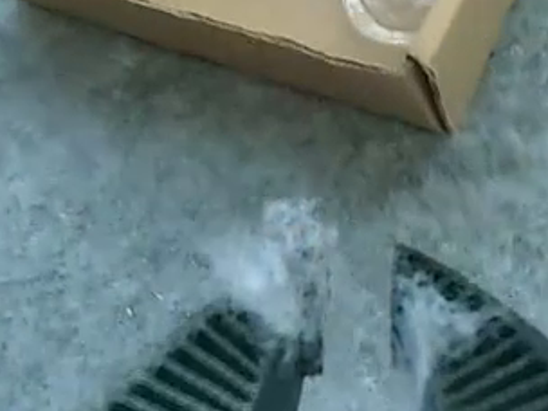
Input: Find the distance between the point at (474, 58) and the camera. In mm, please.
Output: About 178 mm from the camera.
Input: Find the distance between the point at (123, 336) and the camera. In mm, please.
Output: About 205 mm from the camera.
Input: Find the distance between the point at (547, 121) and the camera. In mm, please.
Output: About 180 mm from the camera.
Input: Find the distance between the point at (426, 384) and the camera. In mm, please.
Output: About 97 mm from the camera.
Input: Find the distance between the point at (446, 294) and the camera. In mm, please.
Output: About 101 mm from the camera.
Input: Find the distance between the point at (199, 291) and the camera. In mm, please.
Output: About 201 mm from the camera.
